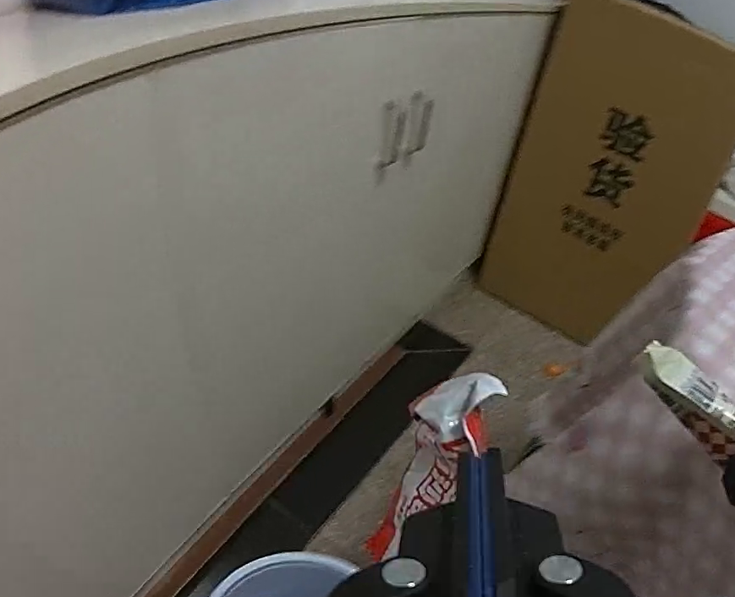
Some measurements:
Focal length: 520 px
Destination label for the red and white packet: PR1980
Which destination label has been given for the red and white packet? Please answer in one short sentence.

The destination label for the packet is PR1980.

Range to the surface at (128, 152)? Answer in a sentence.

Along the camera's viewing axis, the surface at (128, 152) is 38.6 cm out.

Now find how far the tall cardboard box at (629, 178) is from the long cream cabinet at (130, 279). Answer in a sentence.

A string stretched from the long cream cabinet at (130, 279) to the tall cardboard box at (629, 178) would measure 97.5 cm.

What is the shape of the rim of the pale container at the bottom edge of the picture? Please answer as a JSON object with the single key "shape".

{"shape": "round"}

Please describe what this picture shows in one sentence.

The picture shows a gripper above a floor with a red and white packet on it, beside a long off-white cabinet, a tall brown box with Chinese characters, and a pink and white checked fabric.

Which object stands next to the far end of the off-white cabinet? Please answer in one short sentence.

A brown cardboard box stands next to the far end of the cabinet.

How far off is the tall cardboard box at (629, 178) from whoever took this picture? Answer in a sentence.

The tall cardboard box at (629, 178) appears at a camera distance of 99.3 cm.

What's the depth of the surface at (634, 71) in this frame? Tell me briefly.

The depth of the surface at (634, 71) is 87.7 cm.

